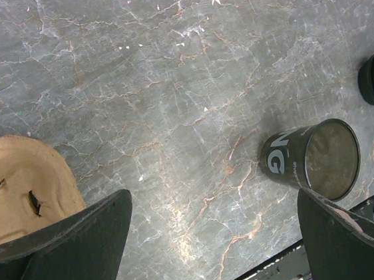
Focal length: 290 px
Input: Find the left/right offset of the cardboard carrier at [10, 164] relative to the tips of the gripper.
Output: 13.7 cm left
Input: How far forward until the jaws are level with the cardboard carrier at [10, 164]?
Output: 4.0 cm
